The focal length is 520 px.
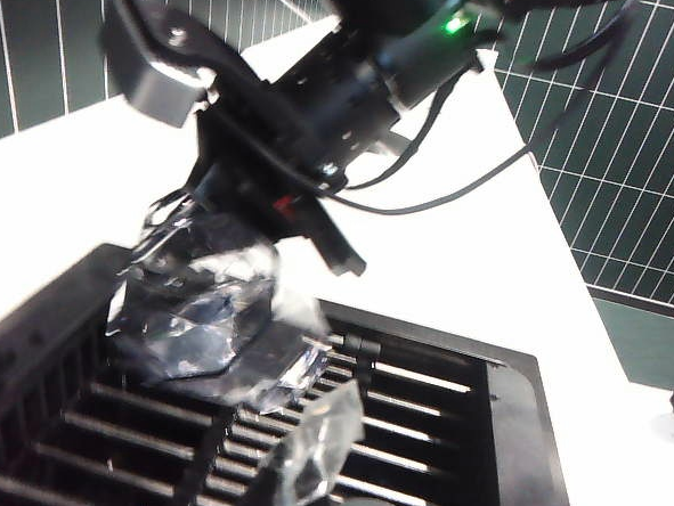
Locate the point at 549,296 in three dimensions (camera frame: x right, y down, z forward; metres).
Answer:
(0.225, 0.047, 0.549)

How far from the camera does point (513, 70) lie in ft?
6.004

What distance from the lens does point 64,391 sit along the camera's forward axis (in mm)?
379

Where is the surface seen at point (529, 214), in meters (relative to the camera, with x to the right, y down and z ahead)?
(0.275, -0.055, 0.739)

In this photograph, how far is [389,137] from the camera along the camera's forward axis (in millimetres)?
276

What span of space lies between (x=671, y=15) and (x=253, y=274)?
1.956 m

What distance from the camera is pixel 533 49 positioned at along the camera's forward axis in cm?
179.5

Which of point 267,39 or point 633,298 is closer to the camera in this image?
point 267,39

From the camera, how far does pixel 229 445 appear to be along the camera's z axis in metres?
0.396

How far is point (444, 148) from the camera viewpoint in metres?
0.930

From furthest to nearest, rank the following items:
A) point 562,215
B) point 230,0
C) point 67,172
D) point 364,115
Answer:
point 562,215
point 230,0
point 67,172
point 364,115

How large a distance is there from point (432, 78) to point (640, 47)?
1843mm

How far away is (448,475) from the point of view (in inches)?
15.87

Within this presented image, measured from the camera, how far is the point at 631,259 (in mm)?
2063

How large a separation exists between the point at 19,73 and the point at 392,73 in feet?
1.356

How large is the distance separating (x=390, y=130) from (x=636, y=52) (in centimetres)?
185.0

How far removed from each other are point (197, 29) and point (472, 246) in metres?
0.469

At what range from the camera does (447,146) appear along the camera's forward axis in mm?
948

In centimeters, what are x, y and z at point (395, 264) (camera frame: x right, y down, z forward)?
(6.2, 1.3, 54.9)

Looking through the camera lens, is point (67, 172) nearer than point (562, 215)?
Yes

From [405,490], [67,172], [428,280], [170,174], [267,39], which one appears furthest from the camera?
[267,39]

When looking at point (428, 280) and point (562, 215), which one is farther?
point (562, 215)

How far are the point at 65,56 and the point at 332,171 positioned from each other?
43.9cm
